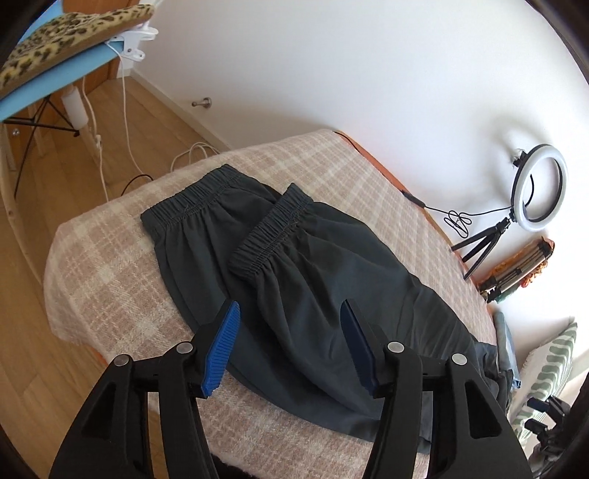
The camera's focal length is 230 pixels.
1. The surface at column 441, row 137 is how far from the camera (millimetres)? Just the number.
439
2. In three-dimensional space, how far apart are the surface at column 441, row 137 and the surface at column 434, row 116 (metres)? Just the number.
0.058
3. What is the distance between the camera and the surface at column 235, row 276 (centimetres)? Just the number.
15.6
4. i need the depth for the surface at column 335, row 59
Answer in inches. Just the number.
17.8
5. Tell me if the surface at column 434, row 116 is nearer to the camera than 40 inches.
yes
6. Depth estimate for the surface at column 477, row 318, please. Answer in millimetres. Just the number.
395
